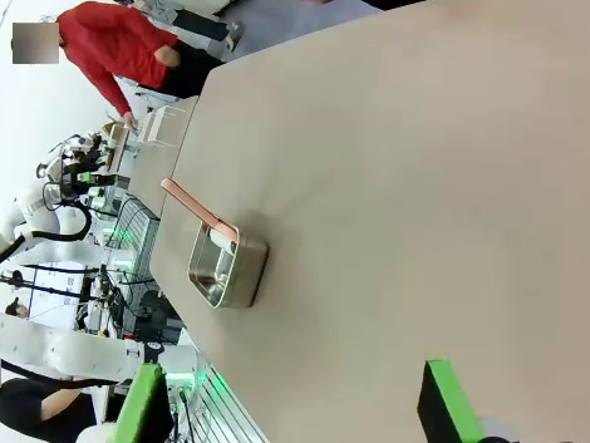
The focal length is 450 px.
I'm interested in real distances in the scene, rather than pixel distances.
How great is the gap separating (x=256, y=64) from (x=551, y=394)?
84.9cm

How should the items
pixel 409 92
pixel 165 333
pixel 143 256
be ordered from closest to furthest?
pixel 409 92 → pixel 143 256 → pixel 165 333

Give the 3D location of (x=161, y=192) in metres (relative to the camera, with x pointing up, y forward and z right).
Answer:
(0.142, 2.096, -0.631)

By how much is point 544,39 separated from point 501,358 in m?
0.288

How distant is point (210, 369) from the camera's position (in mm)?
1080

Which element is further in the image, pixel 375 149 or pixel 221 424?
pixel 221 424

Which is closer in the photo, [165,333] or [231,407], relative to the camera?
[231,407]

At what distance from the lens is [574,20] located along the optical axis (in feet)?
1.083

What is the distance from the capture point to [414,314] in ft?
1.356

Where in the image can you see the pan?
(227, 267)

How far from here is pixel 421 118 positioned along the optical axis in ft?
1.559

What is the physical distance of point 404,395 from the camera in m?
0.393

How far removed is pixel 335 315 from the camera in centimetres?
51.3

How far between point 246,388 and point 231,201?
0.359 meters

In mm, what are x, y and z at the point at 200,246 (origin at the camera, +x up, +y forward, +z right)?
(-43, 797, -168)

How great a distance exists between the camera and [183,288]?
954mm

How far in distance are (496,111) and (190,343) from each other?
41.22 inches

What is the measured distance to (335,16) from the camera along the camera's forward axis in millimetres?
2637
